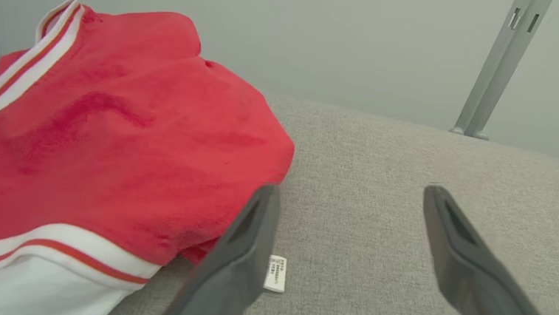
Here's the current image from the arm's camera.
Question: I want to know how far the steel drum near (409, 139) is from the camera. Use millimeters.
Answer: The camera can't see the steel drum from here.

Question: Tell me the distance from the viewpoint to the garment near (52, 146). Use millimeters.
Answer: Roughly 217 millimetres from the viewpoint.

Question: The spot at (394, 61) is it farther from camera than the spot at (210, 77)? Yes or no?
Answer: yes

